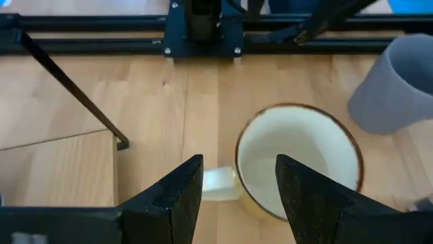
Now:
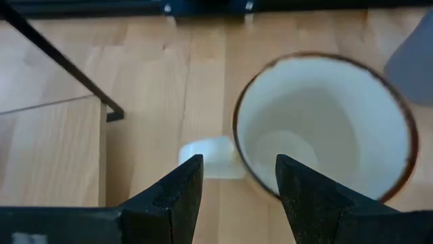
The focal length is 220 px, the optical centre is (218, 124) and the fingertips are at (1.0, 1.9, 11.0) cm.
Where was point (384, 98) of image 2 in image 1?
[341, 137]
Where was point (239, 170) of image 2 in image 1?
[236, 192]
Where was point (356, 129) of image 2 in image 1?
[323, 158]
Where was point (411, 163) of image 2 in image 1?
[360, 184]
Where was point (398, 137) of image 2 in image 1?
[351, 165]
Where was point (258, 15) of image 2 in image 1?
[245, 57]
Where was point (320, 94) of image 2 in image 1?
[297, 132]
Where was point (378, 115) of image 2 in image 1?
[338, 149]
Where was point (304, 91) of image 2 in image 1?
[286, 130]
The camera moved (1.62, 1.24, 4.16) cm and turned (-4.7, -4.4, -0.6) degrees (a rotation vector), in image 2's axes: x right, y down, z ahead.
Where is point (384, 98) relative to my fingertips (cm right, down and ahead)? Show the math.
In image 1: (341, 137)
Lens distortion: small
Corrected for the turn = (341, 137) rotated by (4.7, 4.4, 0.6) degrees = (364, 121)
Parallax in y = 121 - 98 = 23 px
Pixels from centre = 121 - 124 = -3 px
Depth = (focal length · move down - pixels from centre · move ahead) / parallax = (220 · 1.24 - (-3) · 4.16) / 23 = (272.8 - (-12.48)) / 23 = 285.28 / 23 = 12.4 cm
Right of the camera = (x - centre x) · depth / focal length = (384 - 218) · 12.4 / 220 = 9.4 cm
Down from the camera = (y - centre y) · depth / focal length = (98 - 124) · 12.4 / 220 = -1.5 cm
Offset = (right, down, depth) - fingertips = (9.4, -1.5, 12.4) - (1.0, 1.9, 11.0) = (8.4, -3.4, 1.4) cm
Is that point where the fingertips would close? no
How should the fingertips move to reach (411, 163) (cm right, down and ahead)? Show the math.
In image 1: (360, 184)
Lens distortion: small
Corrected for the turn = (360, 184) rotated by (4.7, 4.4, 0.6) degrees = (381, 169)
Parallax in x = 381 - 411 = -30 px
Pixels from centre = 381 - 218 = 163 px
Depth = (focal length · move right - pixels from centre · move ahead) / parallax = (220 · 1.62 - 163 · 4.16) / (-30) = (356.4 - 678.08) / (-30) = -321.68 / (-30) = 10.7 cm
Right of the camera = (x - centre x) · depth / focal length = (411 - 218) · 10.7 / 220 = 9.4 cm
Down from the camera = (y - centre y) · depth / focal length = (163 - 124) · 10.7 / 220 = 1.9 cm
Offset = (right, down, depth) - fingertips = (9.4, 1.9, 10.7) - (1.0, 1.9, 11.0) = (8.4, 0.0, -0.3) cm
Is that point where the fingertips would close? no
